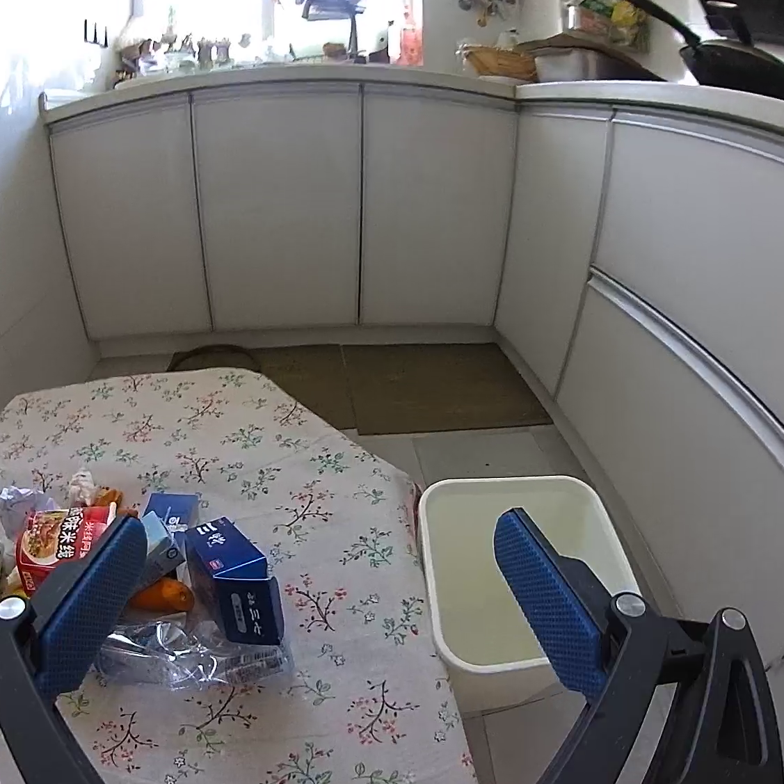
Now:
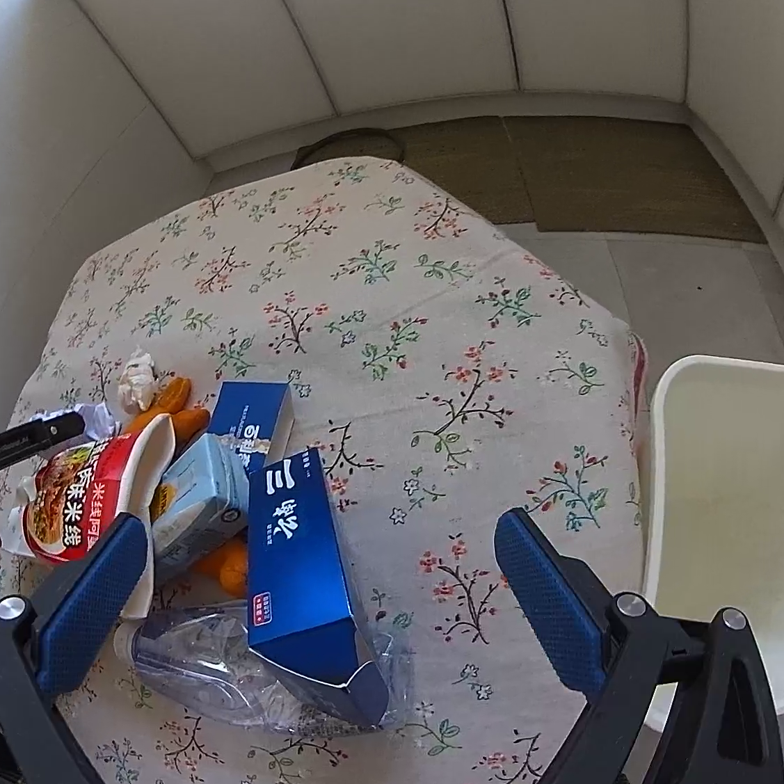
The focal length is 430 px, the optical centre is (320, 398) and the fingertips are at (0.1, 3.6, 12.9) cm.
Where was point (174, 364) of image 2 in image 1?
[109, 482]
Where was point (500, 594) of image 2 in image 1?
[336, 602]
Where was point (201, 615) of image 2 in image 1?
[145, 625]
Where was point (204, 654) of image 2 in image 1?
[153, 644]
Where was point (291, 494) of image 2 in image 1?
[217, 532]
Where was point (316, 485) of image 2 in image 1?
[232, 529]
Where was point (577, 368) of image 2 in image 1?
[371, 491]
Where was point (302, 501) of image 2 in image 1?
[226, 533]
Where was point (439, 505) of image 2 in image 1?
[292, 560]
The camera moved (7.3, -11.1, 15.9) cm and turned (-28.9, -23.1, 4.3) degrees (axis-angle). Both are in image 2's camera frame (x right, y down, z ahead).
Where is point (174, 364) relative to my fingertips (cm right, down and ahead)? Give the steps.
Same point in image 1: (109, 482)
Lens distortion: too large to triangulate
Depth by eye ≈ 33.9 cm
Right of the camera ≈ -12.0 cm
Down from the camera ≈ -2.7 cm
From the fingertips = (right, down, depth) - fingertips = (-12.0, -2.7, 33.9) - (0.1, 3.6, 12.9) = (-12.1, -6.3, 21.0) cm
Between the fingers? no
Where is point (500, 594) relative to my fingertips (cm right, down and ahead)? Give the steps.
Same point in image 1: (336, 602)
Lens distortion: significant, but it mostly cancels in the depth
With the camera's turn undone = (336, 602) rotated by (28.9, 23.1, -4.3) degrees = (523, 369)
Parallax in y = 369 - 594 = -225 px
Pixels from centre = 369 - 398 = -29 px
Depth = (focal length × move down - pixels from centre × move ahead) / parallax = (430 × (-11.1) - (-29) × 15.9) / (-225) = (-4773 - (-461.1)) / (-225) = -4311.9 / (-225) = 19.2 cm
Right of the camera ≈ 9.4 cm
Down from the camera ≈ 10.2 cm
From the fingertips = (right, down, depth) - fingertips = (9.4, 10.2, 19.2) - (0.1, 3.6, 12.9) = (9.3, 6.6, 6.3) cm
Between the fingers? no
